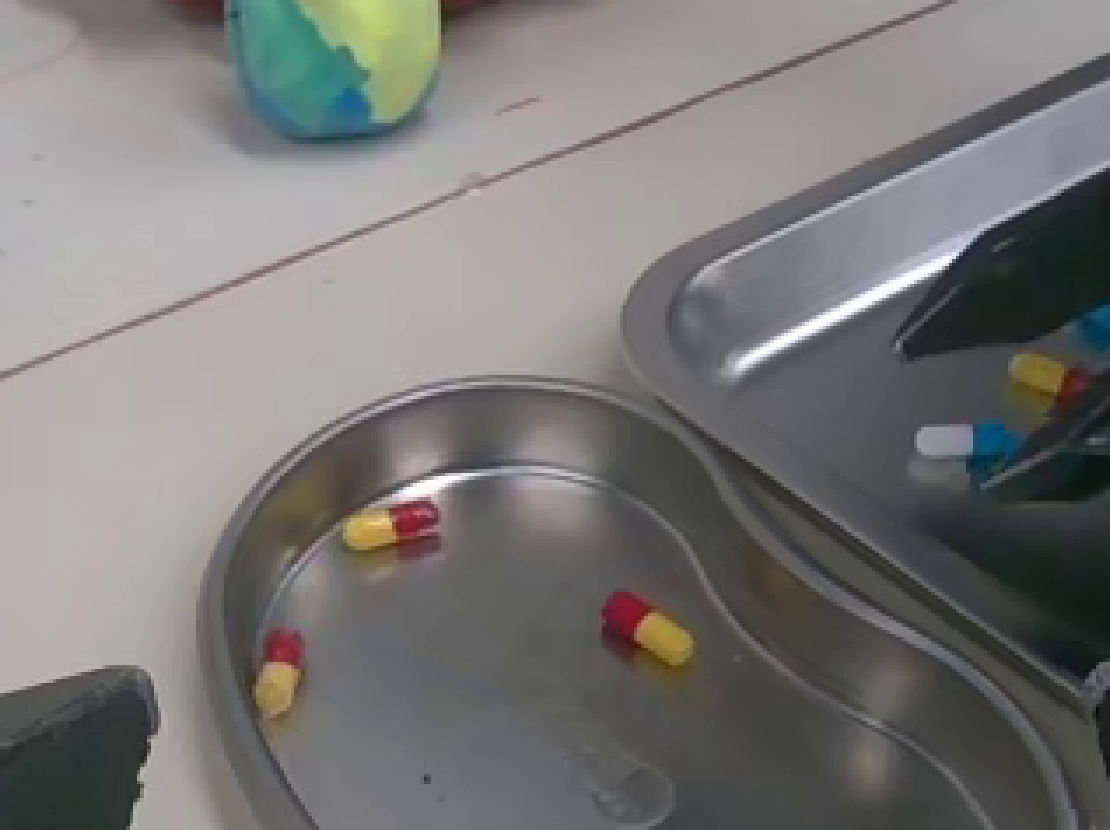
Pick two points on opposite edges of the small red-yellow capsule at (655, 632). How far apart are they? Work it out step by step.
True size ≈ 2.0 cm
Endpoints: (605, 603), (690, 652)
Size in pixels = √((690 - 605)² + (652 - 603)²) = 98 px
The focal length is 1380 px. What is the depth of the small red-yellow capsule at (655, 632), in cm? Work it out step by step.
Distance = focal length × true size / size in pixels = 1380 × 2.0 / 98 = 28.2 cm
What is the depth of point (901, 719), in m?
0.25
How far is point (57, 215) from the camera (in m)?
0.40
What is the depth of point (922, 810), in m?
0.24
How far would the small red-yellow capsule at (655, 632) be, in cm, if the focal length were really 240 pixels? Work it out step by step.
Distance = focal length × true size / size in pixels = 240 × 2.0 / 98 = 4.9 cm
